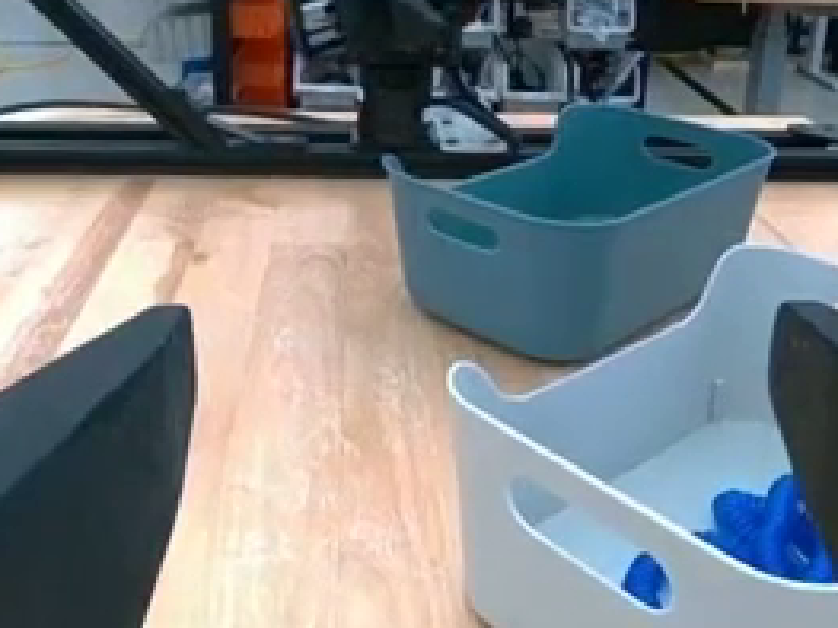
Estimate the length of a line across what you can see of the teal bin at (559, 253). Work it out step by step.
Real size ≈ 19.2 cm
Edges: (405, 281), (758, 185)
Size in the image = √((758 − 405)² + (281 − 185)²) = 366 px
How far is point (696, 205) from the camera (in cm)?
50.1
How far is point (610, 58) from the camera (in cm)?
232.7
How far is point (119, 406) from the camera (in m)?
0.083
